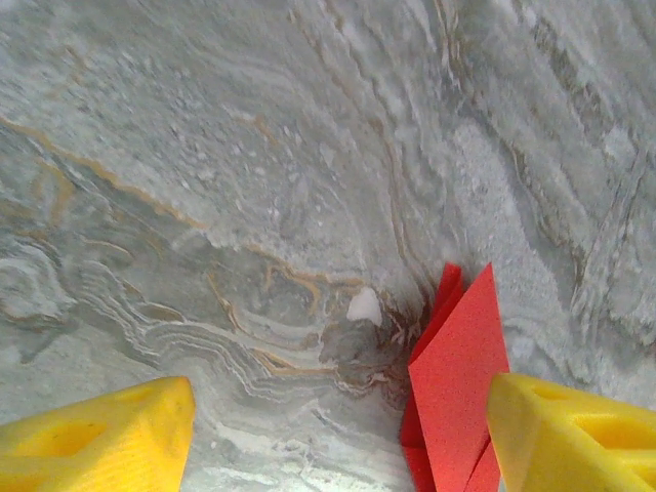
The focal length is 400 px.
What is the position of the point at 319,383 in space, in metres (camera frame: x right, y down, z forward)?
(-0.006, 0.063, 0.185)

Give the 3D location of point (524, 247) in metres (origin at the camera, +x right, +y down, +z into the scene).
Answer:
(0.127, 0.001, 0.267)

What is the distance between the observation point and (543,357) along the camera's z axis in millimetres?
277

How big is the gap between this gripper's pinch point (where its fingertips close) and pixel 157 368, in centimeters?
8.8

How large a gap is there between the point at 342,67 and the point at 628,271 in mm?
313

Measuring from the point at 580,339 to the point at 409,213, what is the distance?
0.19 m

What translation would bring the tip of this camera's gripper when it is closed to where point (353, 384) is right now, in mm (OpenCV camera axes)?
(8, 32, 102)

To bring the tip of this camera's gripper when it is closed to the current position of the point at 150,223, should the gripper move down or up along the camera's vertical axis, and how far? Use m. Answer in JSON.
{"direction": "up", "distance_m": 0.043}

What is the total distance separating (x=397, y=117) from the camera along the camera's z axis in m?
0.21

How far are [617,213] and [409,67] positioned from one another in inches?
9.54

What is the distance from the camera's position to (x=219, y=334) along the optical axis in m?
0.16

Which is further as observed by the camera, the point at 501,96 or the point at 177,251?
the point at 501,96

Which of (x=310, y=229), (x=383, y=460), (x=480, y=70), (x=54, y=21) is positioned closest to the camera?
(x=54, y=21)

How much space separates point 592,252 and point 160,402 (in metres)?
0.34

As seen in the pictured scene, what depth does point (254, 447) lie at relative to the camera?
0.552 feet

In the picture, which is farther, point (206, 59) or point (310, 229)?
point (310, 229)

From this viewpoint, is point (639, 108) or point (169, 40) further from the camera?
point (639, 108)

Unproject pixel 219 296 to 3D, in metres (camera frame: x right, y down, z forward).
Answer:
(-0.045, 0.020, 0.161)

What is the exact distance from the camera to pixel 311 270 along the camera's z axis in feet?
0.60

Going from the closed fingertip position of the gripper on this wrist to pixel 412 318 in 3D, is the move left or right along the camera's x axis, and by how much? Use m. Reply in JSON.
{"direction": "right", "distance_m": 0.041}

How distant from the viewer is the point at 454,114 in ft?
0.77

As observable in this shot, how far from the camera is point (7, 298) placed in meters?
0.13

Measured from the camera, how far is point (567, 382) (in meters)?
0.29

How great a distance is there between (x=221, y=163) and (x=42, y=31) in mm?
71

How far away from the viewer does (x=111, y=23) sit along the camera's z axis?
0.14 meters

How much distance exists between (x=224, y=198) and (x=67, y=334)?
2.89 inches

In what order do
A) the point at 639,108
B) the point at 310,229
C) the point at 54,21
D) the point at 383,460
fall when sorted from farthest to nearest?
1. the point at 639,108
2. the point at 383,460
3. the point at 310,229
4. the point at 54,21
